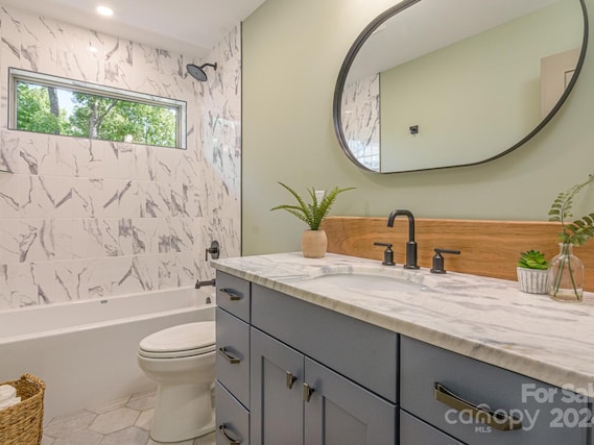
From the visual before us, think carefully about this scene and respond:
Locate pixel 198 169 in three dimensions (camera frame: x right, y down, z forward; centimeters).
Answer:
(-96, -52, 321)

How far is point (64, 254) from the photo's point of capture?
2590mm

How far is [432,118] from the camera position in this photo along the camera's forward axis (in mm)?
1265

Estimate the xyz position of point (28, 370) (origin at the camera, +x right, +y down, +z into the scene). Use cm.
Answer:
(-154, 85, 188)

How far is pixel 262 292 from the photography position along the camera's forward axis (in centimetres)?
112

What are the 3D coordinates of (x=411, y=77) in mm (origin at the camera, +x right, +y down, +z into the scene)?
(464, -587, 1334)

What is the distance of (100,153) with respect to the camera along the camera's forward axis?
8.93 feet

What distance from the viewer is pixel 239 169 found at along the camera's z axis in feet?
8.27

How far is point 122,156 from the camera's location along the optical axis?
2813 mm

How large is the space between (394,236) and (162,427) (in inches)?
61.2

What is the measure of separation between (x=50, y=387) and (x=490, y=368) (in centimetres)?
236

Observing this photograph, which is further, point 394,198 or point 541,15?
point 394,198

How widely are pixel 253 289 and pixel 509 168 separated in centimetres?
94

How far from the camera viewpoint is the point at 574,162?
93cm

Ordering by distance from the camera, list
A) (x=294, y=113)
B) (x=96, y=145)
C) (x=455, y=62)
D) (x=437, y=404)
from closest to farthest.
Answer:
(x=437, y=404), (x=455, y=62), (x=294, y=113), (x=96, y=145)

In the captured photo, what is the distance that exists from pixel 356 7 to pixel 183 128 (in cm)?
214

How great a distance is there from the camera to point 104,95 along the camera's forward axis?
2.81m

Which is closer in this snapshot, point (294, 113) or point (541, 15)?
point (541, 15)

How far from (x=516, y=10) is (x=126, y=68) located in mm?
2868

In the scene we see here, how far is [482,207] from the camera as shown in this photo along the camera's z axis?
44.2 inches

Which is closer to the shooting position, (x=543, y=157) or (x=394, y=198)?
(x=543, y=157)

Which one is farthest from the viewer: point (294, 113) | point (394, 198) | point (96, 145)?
point (96, 145)

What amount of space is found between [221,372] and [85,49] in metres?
2.75
